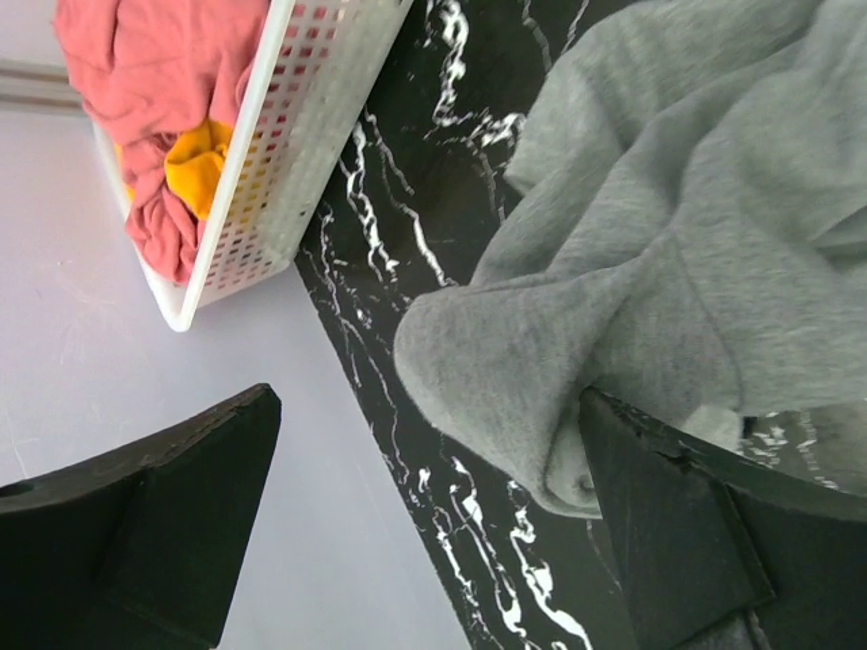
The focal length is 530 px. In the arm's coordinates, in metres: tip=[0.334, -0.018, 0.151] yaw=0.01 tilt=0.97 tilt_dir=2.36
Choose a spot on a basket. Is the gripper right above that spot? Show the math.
Basket: at (323, 48)
Going straight down, the gripper lands at: (450, 391)
Offset right in the picture: about -0.161 m
Offset up in the picture: about 0.133 m
Picture right, in the arm's axes = (cos(yaw), sin(yaw)) = (cos(0.01), sin(0.01)) = (1.000, 0.010)
Picture up, in the arm's axes = (-sin(yaw), cos(yaw)) = (-0.010, 1.000)
Move = offset right * picture right + offset up * picture up = -0.161 * (1.000, 0.010) + 0.133 * (-0.010, 1.000) = (-0.162, 0.131) m
New position = tip + move = (0.334, -0.018) + (-0.162, 0.131) = (0.172, 0.113) m
Distance to move = sqrt((-0.162)^2 + 0.131^2) = 0.208 m
Lined up (within 0.02 m)? 0.208 >= 0.02, so no
